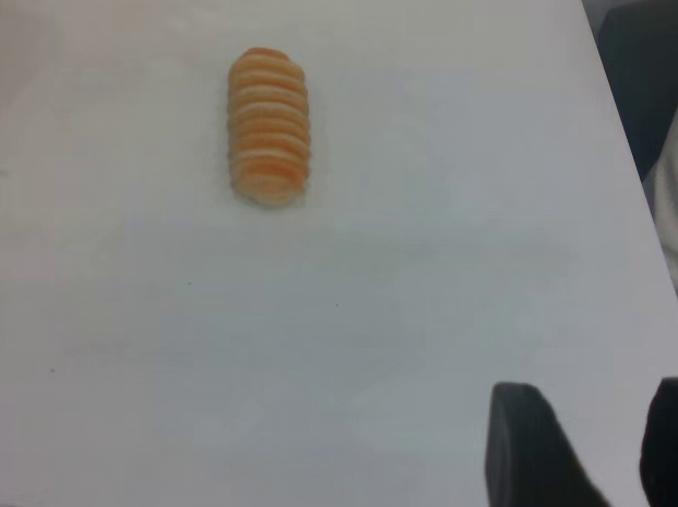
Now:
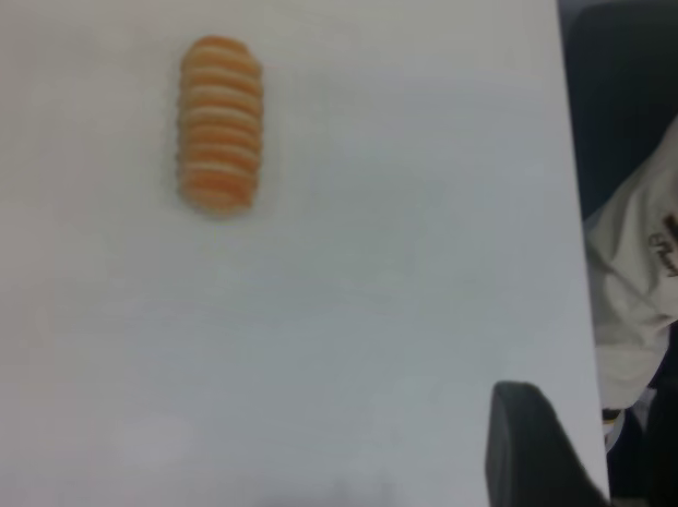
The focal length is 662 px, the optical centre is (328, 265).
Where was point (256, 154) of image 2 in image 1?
[305, 144]
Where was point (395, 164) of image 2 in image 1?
[443, 150]
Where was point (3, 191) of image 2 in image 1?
[67, 199]
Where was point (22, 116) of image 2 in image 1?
[83, 135]
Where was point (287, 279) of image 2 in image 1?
[346, 261]
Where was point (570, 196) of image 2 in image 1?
[628, 167]
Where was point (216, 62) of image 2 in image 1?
[261, 67]
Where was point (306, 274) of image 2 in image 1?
[364, 255]
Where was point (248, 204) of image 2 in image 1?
[300, 189]
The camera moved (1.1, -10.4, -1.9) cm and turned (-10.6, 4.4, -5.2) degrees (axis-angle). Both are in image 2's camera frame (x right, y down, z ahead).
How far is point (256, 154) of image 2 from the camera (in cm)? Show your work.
Match in image 1: (305, 144)
Lens distortion: small
Without the rotation = (305, 144) rotated by (10.6, -4.4, 5.2) degrees = (269, 6)
Parallax in y = 6 - 154 = -148 px
Pixels from centre = 6 - 265 = -259 px
Depth = (focal length * move down - pixels from centre * move ahead) / parallax = (662 * (-10.4) - (-259) * (-1.9)) / (-148) = (-6884.8 - 492.1) / (-148) = -7376.9 / (-148) = 49.8 cm
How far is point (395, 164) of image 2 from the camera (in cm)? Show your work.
Match in image 1: (443, 150)
Lens distortion: small
Without the rotation = (443, 150) rotated by (10.6, -4.4, 5.2) degrees = (412, 30)
Parallax in y = 30 - 164 = -134 px
Pixels from centre = 30 - 265 = -235 px
Depth = (focal length * move down - pixels from centre * move ahead) / parallax = (662 * (-10.4) - (-235) * (-1.9)) / (-134) = (-6884.8 - 446.5) / (-134) = -7331.3 / (-134) = 54.7 cm
